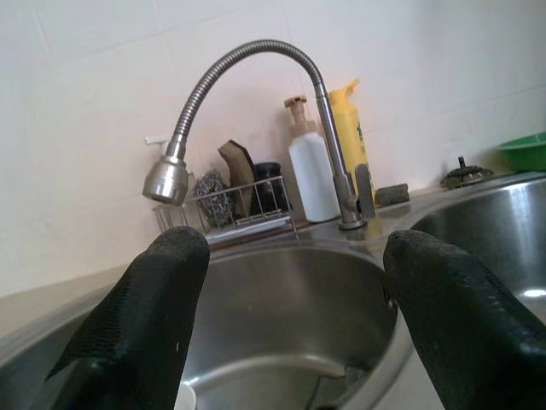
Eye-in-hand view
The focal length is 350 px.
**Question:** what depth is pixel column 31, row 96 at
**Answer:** ~56.8 centimetres

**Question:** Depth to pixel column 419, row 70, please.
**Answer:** ~56.0 centimetres

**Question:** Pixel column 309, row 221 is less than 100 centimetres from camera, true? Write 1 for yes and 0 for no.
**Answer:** 1

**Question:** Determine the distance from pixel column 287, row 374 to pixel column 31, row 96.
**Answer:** ~59.2 centimetres

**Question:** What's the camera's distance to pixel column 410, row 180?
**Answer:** ~58.4 centimetres

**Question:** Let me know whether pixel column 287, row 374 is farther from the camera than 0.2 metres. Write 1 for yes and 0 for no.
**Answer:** 1

